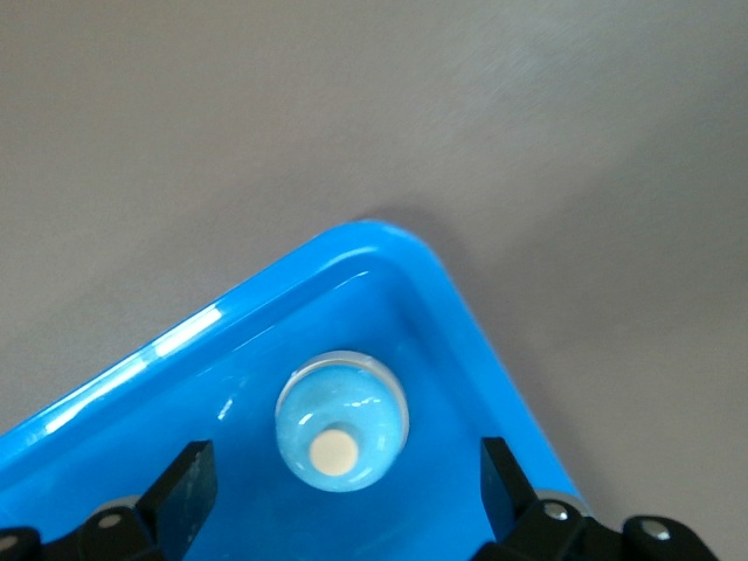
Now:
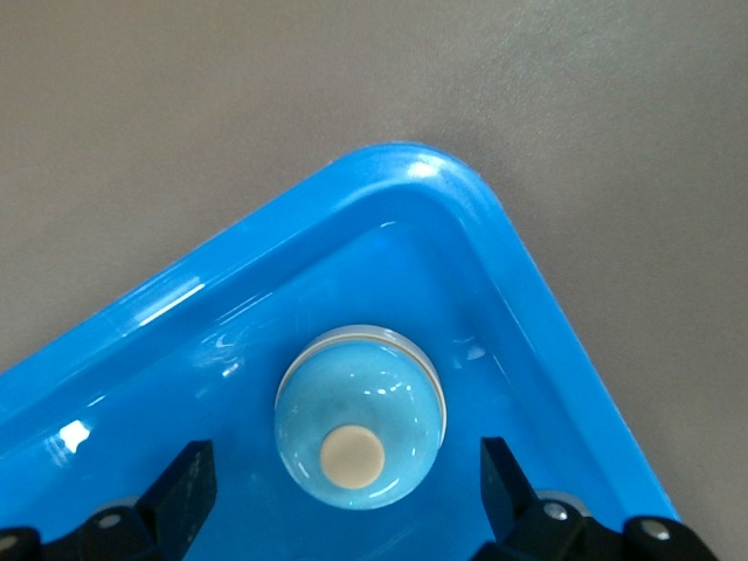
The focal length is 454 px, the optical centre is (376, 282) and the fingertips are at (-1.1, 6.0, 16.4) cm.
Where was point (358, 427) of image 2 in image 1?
[338, 431]
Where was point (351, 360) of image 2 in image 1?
[332, 380]
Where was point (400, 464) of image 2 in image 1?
[371, 457]
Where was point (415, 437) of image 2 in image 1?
[382, 437]
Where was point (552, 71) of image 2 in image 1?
[488, 155]
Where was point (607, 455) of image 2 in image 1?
[521, 443]
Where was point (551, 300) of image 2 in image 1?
[479, 334]
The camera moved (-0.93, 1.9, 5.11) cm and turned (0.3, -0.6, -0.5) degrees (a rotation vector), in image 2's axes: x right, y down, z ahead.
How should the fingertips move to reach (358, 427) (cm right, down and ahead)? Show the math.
In image 1: (338, 431)
Lens distortion: small
Corrected for the turn = (338, 431) rotated by (-0.3, 0.6, 0.5) degrees = (341, 433)
Disparity in x = 341 - 358 = -17 px
Pixels from centre = 341 - 376 = -35 px
Depth = (focal length × move right - pixels from centre × move ahead) / disparity = (454 × (-0.93) - (-35) × 5.11) / (-17) = (-422.22 - (-178.85)) / (-17) = -243.37 / (-17) = 14.3 cm
Right of the camera = (x - centre x) × depth / focal length = (358 - 376) × 14.3 / 454 = -0.6 cm
Down from the camera = (y - centre y) × depth / focal length = (427 - 282) × 14.3 / 454 = 4.6 cm
From the fingertips = (right, down, depth) - fingertips = (-0.6, 4.6, 14.3) - (-1.1, 6.0, 16.4) = (0.5, -1.4, -2.1) cm
Would closing now pinch that exact spot? maybe
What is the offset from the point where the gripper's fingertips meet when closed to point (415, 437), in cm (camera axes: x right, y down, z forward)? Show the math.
In image 1: (382, 437)
Lens distortion: small
Corrected for the turn = (382, 437) rotated by (-0.3, 0.6, 0.5) degrees = (385, 440)
Disparity in x = 385 - 415 = -30 px
Pixels from centre = 385 - 376 = 9 px
Depth = (focal length × move right - pixels from centre × move ahead) / disparity = (454 × (-0.93) - 9 × 5.11) / (-30) = (-422.22 - 45.99) / (-30) = -468.21 / (-30) = 15.6 cm
Right of the camera = (x - centre x) × depth / focal length = (415 - 376) × 15.6 / 454 = 1.3 cm
Down from the camera = (y - centre y) × depth / focal length = (437 - 282) × 15.6 / 454 = 5.3 cm
From the fingertips = (right, down, depth) - fingertips = (1.3, 5.3, 15.6) - (-1.1, 6.0, 16.4) = (2.4, -0.7, -0.8) cm
Would closing now pinch that exact spot? maybe
